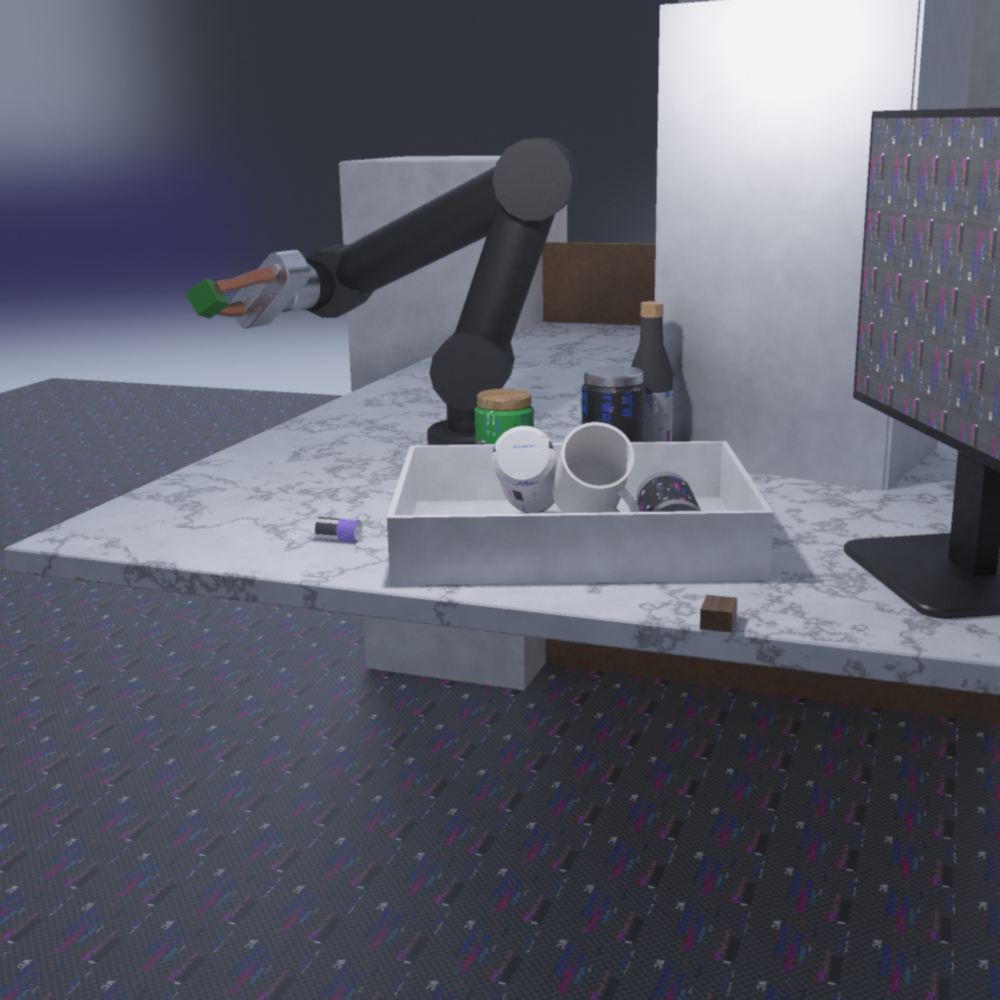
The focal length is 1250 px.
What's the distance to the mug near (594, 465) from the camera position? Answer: 1.41 m
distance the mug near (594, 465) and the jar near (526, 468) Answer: 0.09 m
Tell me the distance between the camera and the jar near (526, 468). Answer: 1.36 m
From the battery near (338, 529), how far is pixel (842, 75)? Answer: 0.82 m
